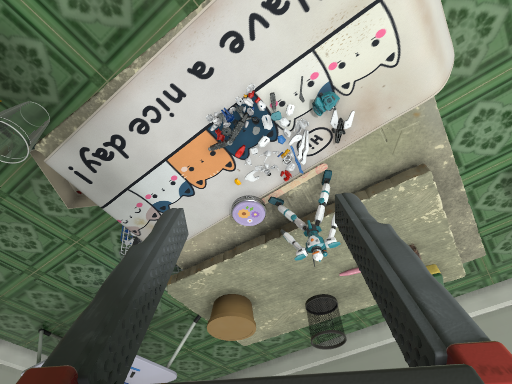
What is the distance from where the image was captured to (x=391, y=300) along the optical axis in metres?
0.093

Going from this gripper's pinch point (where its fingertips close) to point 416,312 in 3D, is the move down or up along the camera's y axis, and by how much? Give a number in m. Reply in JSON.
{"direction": "down", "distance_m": 0.020}

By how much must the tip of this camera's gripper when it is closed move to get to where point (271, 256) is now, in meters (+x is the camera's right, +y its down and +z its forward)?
(0.032, 0.127, 0.498)

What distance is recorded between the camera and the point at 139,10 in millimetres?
688

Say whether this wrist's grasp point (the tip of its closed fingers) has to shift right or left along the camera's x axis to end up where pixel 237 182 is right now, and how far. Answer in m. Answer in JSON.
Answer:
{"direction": "left", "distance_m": 0.037}

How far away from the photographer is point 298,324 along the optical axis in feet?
2.784

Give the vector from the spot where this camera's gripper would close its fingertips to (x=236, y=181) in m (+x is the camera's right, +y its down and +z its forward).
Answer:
(-0.039, -0.032, 0.408)

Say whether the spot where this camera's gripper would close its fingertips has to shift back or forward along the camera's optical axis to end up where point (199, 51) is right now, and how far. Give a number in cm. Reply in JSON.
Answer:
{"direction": "forward", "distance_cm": 27.2}

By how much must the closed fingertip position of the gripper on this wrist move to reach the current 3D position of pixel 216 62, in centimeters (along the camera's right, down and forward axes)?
(-6.0, -20.2, 28.2)

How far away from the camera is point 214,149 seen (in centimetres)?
53.0

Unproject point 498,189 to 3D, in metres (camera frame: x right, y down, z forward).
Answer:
(0.812, -0.008, 1.028)

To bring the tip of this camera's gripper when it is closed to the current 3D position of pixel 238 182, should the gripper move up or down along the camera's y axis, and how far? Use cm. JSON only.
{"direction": "up", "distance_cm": 3.0}

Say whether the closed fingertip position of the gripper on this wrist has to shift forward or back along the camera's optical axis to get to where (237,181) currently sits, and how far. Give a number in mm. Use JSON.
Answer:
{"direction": "forward", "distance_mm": 408}

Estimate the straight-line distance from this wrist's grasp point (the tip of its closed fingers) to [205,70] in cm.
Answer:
35.5

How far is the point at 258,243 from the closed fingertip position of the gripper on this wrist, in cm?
49.1

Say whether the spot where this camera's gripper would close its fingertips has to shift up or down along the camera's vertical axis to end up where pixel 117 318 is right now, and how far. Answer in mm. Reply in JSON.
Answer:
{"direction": "down", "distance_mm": 25}

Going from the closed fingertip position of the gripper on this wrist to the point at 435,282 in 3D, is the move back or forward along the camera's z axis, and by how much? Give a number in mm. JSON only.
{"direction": "back", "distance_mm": 77}
